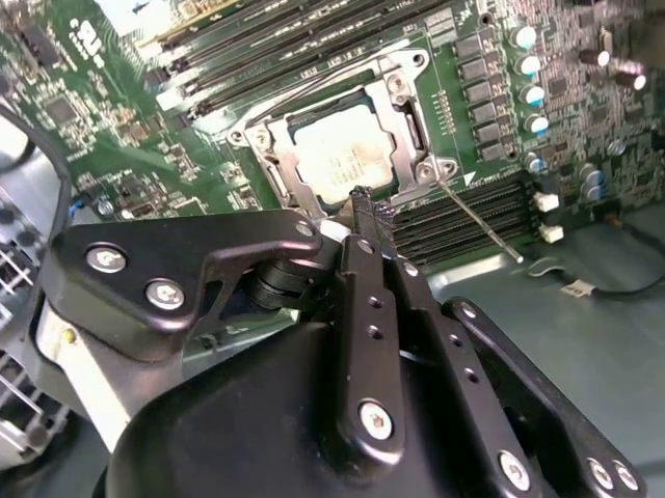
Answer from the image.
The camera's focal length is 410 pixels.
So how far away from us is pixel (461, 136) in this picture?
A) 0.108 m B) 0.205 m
B
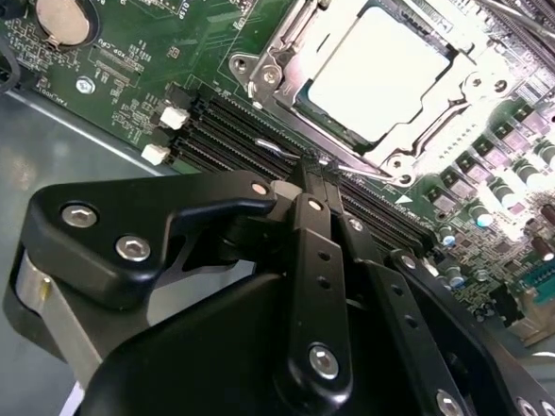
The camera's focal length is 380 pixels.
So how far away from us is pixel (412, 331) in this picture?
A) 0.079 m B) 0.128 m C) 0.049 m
A
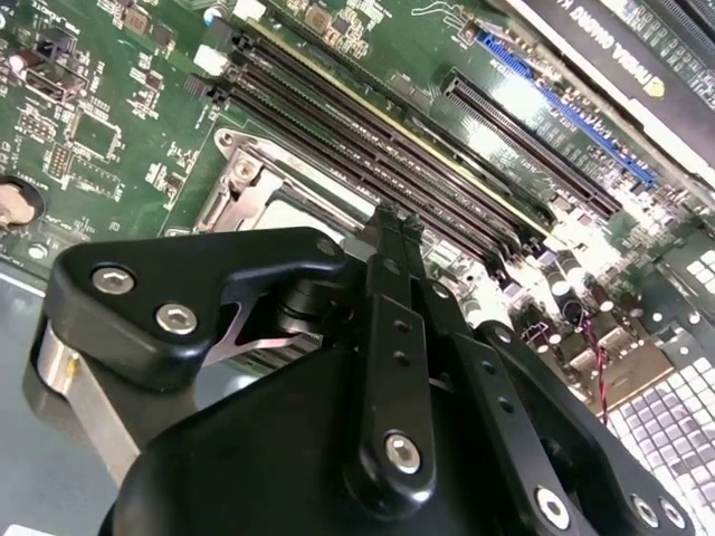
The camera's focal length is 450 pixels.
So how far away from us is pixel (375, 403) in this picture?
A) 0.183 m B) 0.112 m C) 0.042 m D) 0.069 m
D
